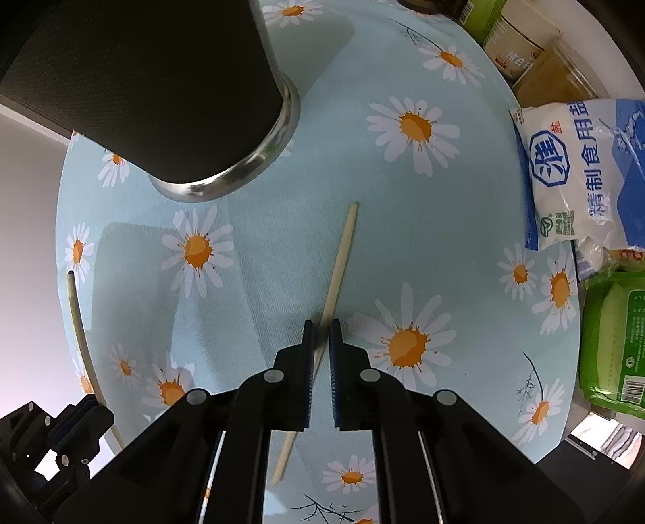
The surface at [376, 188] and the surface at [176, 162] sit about 4.3in from each other.
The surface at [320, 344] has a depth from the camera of 5.0in.
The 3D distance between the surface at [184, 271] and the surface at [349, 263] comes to 3.8in.
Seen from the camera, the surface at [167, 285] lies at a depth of 5.3in.
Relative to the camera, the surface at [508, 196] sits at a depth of 4.9in.
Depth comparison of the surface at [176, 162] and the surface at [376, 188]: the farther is the surface at [376, 188].
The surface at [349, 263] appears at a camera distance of 5.1in.
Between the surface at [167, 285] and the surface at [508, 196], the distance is 9.0in.
